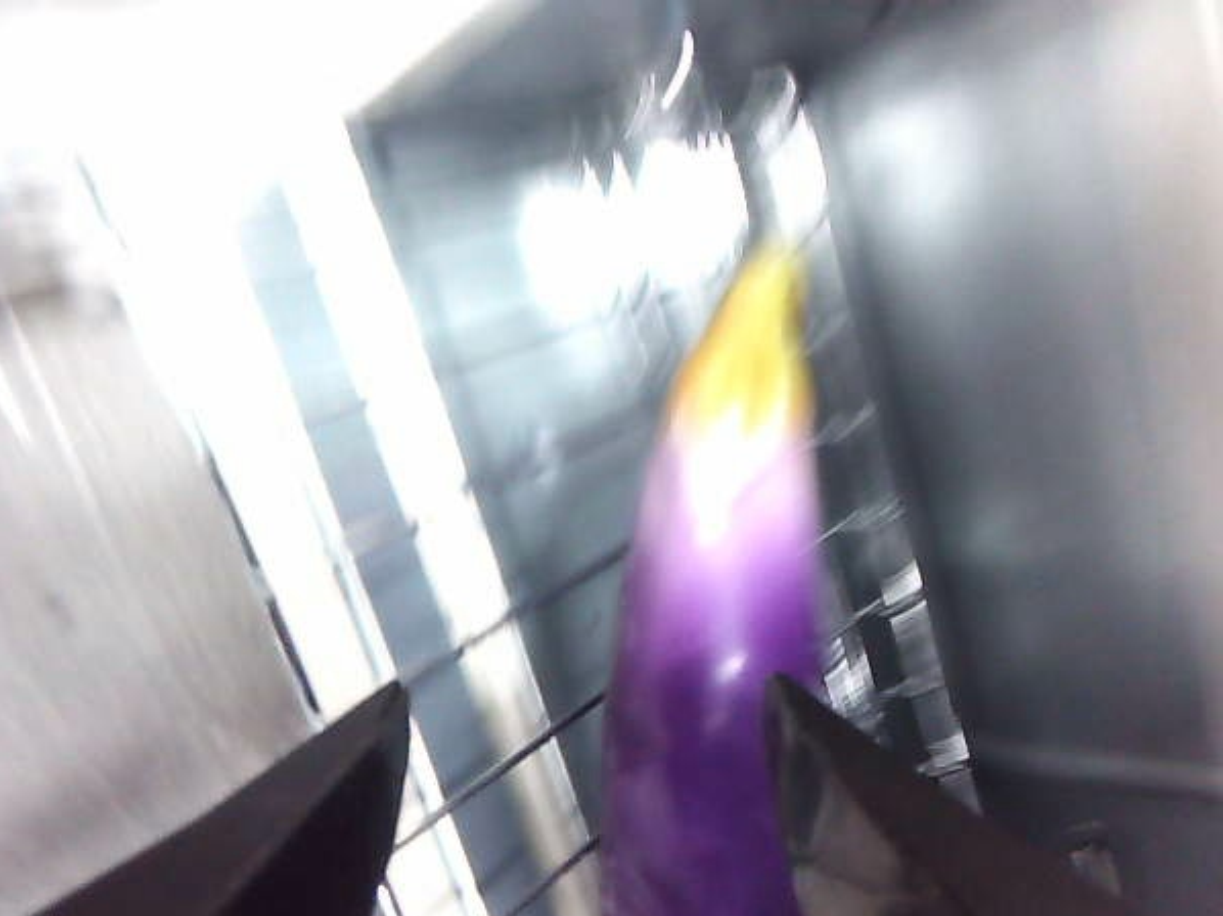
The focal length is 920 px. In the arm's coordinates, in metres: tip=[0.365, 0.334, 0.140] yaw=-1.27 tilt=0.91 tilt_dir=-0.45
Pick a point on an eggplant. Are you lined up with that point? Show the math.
Eggplant: at (698, 900)
Where the gripper would land if lowered vertically: (246, 709)
Offset right in the image ≈ 0.034 m
Offset up in the image ≈ -0.028 m
Image right, in the arm's axes = (cos(yaw), sin(yaw)) = (cos(-1.27), sin(-1.27)) = (0.296, -0.955)
Image up, in the arm's axes = (-sin(yaw), cos(yaw)) = (0.955, 0.296)
Move = offset right * image right + offset up * image up = 0.034 * (0.296, -0.955) + (-0.028) * (0.955, 0.296) = (-0.017, -0.041) m
New position = tip + move = (0.365, 0.334) + (-0.017, -0.041) = (0.348, 0.293) m
Distance to move = sqrt((-0.017)^2 + (-0.041)^2) = 0.044 m
Lined up (within 0.02 m)? 0.044 >= 0.02, so no
